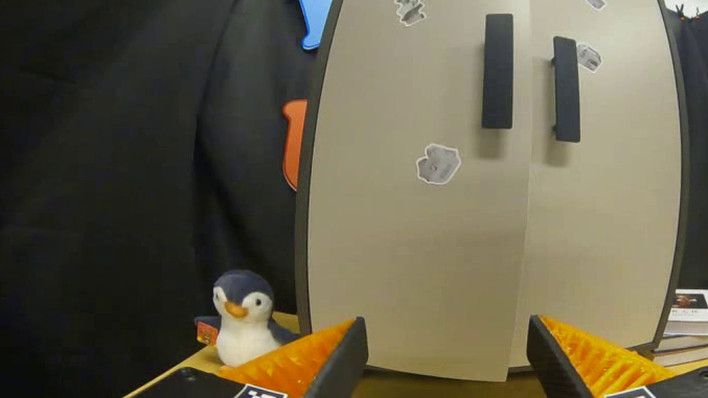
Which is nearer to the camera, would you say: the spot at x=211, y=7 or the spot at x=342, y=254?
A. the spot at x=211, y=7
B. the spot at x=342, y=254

B

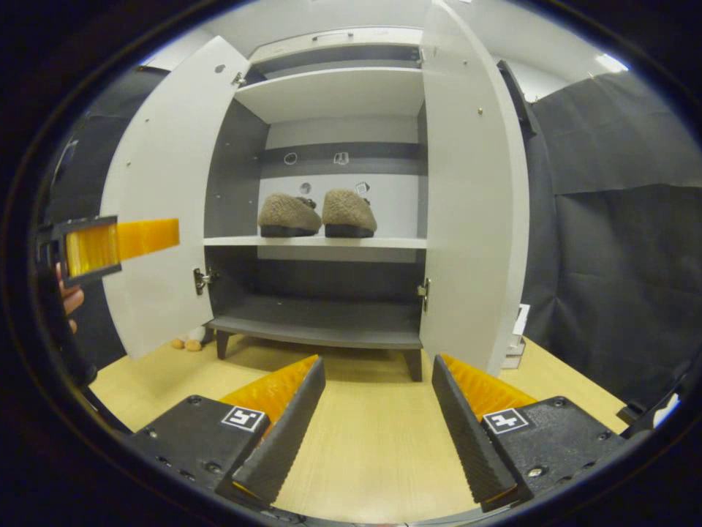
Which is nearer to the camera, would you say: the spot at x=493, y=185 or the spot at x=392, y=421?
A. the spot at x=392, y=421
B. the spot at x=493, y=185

B

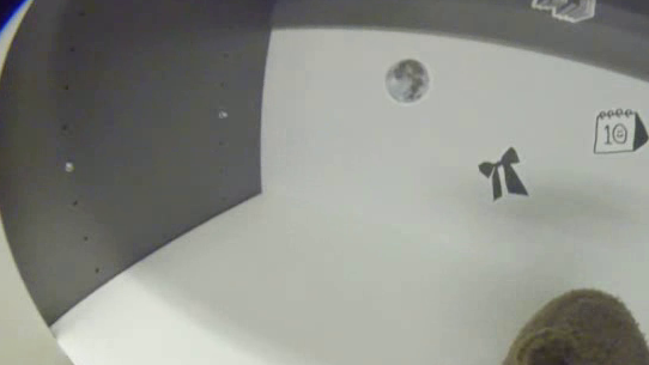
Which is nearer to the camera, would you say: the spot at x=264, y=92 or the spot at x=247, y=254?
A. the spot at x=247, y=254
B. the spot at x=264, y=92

A

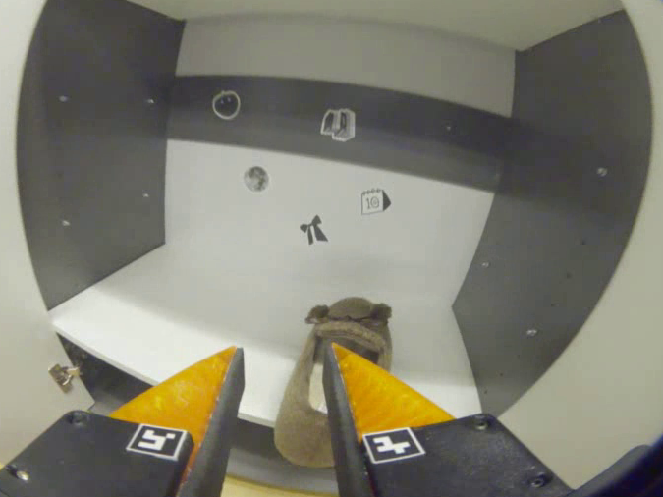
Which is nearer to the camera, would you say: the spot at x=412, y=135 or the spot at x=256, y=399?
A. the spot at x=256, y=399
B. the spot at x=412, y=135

A

